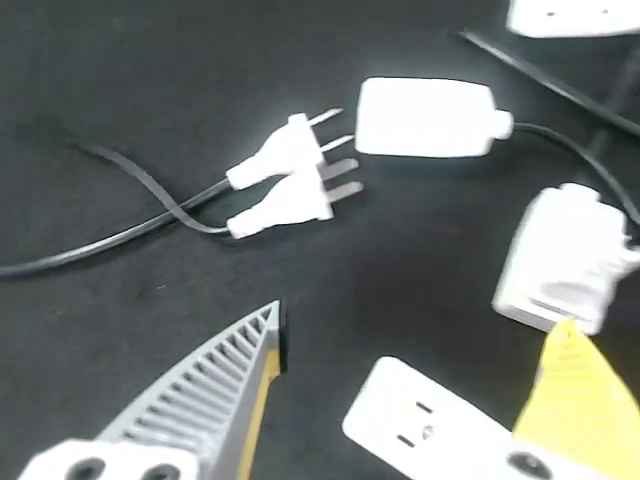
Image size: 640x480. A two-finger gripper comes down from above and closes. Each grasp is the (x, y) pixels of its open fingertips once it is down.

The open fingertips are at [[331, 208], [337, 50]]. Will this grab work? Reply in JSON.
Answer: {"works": false, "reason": "slips"}

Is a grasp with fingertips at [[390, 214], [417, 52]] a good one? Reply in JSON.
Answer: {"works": true}

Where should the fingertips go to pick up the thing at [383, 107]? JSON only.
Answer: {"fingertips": [[424, 191], [432, 76]]}

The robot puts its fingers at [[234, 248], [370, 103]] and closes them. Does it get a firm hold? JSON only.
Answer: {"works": false, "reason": "blocked"}

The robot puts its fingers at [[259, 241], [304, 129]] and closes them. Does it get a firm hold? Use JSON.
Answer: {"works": false, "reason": "too_narrow"}

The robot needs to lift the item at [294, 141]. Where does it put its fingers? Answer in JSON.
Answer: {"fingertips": [[251, 286], [309, 90]]}

